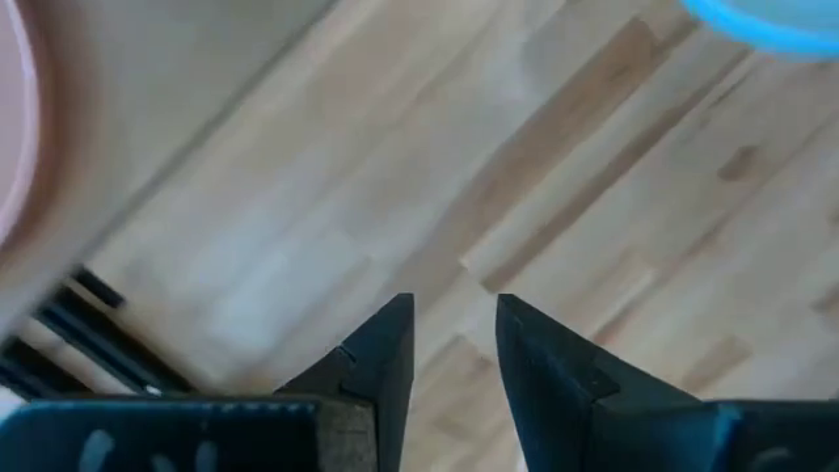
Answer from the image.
### gripper pushed 10 cm where it points... still short of the peach-pink plate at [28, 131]?
A) No B) Yes
A

### To center the peach-pink plate on the gripper's axis, what sideways and vertical motion is required?
A) right 15.9 cm / down 4.0 cm B) left 15.9 cm / down 4.0 cm C) left 15.9 cm / up 4.0 cm D) right 15.9 cm / up 4.0 cm
C

